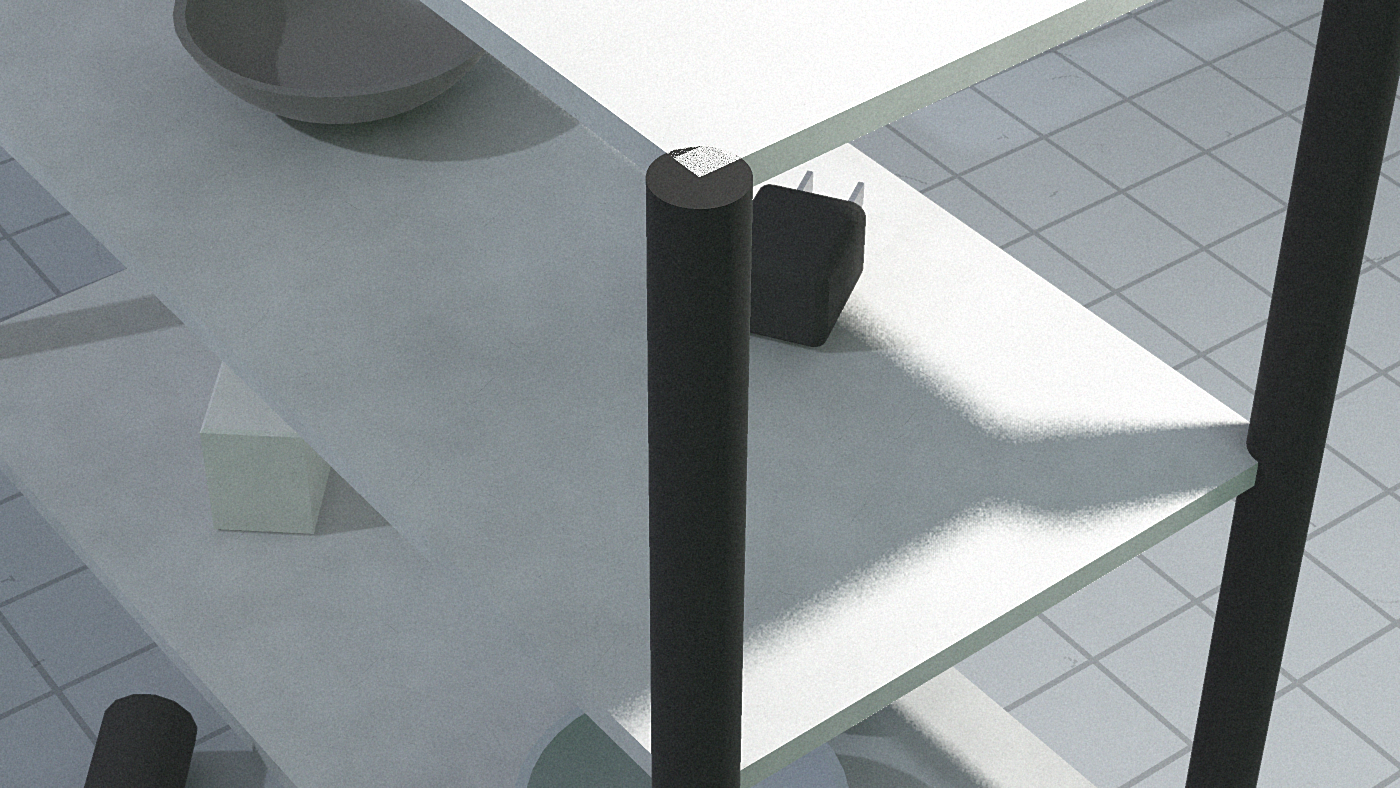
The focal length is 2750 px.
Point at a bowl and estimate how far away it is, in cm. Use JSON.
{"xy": [326, 54], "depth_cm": 70.8}
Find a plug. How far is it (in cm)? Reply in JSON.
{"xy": [804, 260], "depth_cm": 61.2}
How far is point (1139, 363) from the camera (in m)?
0.620
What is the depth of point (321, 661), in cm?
74.8
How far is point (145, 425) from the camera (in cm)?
82.3
